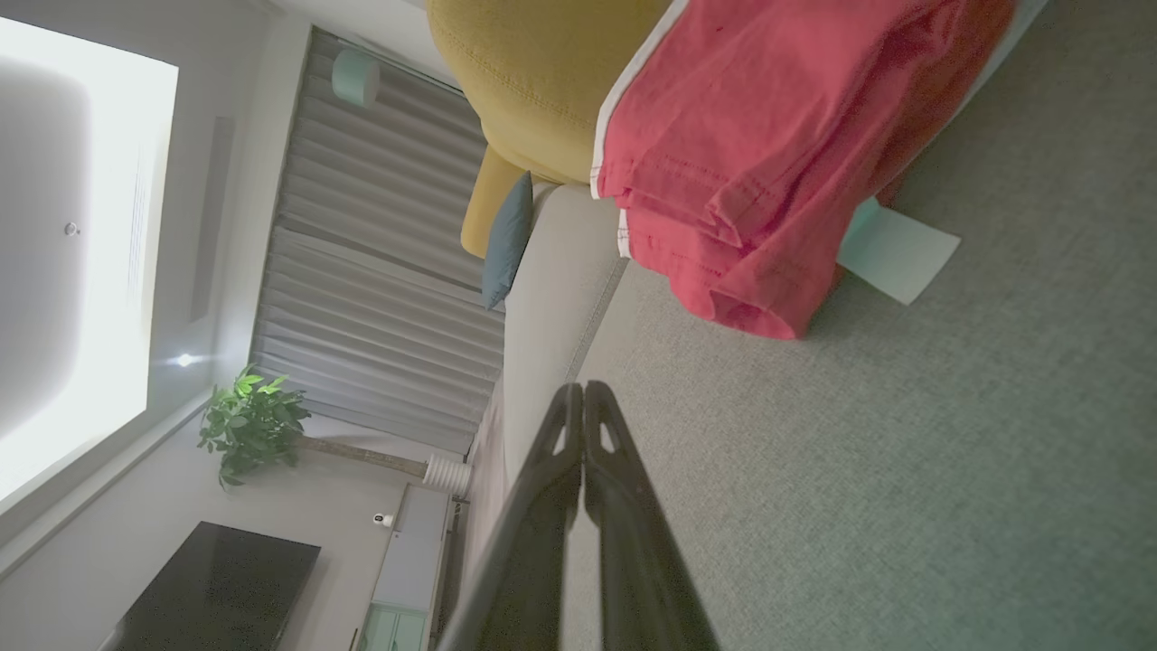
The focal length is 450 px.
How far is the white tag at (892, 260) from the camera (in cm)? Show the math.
True span ≈ 2.7 cm
Endpoints: (879, 290), (911, 218)
Span in the image = sqrt((911 - 879)^2 + (290 - 218)^2) = 79 px
Depth = focal length * true span / span in the image = 450 * 2.7 / 79 = 15.4 cm
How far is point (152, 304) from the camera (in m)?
2.72
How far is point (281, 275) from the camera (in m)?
3.61
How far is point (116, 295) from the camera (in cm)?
245.6
